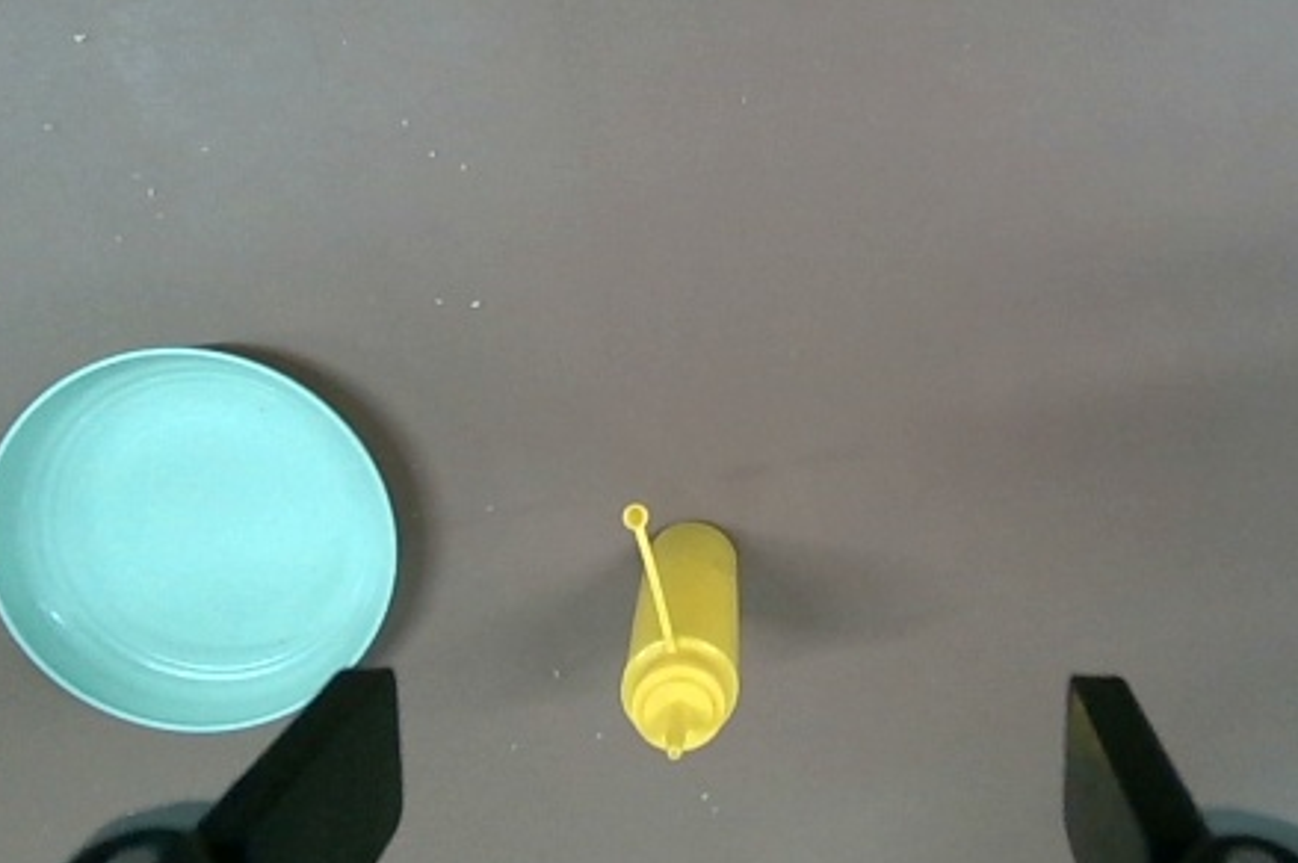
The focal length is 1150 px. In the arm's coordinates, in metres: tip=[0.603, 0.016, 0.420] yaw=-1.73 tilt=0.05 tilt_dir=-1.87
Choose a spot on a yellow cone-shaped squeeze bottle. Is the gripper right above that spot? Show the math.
Yellow cone-shaped squeeze bottle: pixel (684, 636)
Going straight down, the gripper lands at: (750, 303)
Offset right in the image ~ -0.029 m
Offset up in the image ~ -0.119 m
Image right, in the arm's axes = (cos(yaw), sin(yaw)) = (cos(-1.73), sin(-1.73)) = (-0.159, -0.987)
Image up, in the arm's axes = (-sin(yaw), cos(yaw)) = (0.987, -0.159)
Move = offset right * image right + offset up * image up = -0.029 * (-0.159, -0.987) + (-0.119) * (0.987, -0.159) = (-0.113, 0.048) m
Goal = tip + move = (0.603, 0.016) + (-0.113, 0.048) = (0.490, 0.064) m
Length of the move = sqrt((-0.113)**2 + 0.048**2) = 0.123 m
Lined up (within 0.02 m)? 0.123 >= 0.02, so no
